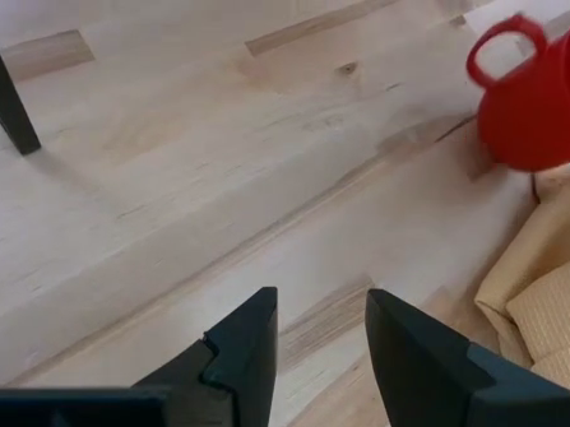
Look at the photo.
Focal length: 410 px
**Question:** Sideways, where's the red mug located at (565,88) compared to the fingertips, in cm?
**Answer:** Right 16.4 centimetres.

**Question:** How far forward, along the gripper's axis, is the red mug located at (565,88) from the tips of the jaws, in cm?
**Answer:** 17.6 centimetres.

